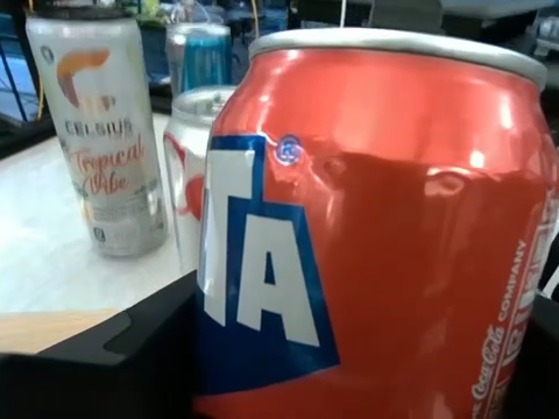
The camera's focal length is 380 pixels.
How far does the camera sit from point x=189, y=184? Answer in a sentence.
The camera sees point x=189, y=184 at a depth of 0.186 metres.
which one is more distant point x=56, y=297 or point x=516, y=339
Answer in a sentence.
For point x=56, y=297 versus point x=516, y=339, the deeper object is point x=56, y=297.
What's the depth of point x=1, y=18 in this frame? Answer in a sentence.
In camera coordinates, point x=1, y=18 has a depth of 2.086 metres.
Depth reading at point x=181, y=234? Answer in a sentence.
The distance from the camera to point x=181, y=234 comes out to 0.211 metres.
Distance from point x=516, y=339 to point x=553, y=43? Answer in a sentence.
Going straight from point x=553, y=43 to point x=516, y=339 covers 0.805 metres.
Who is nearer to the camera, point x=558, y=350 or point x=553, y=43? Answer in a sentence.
Between point x=553, y=43 and point x=558, y=350, the nearer to the camera turns out to be point x=558, y=350.
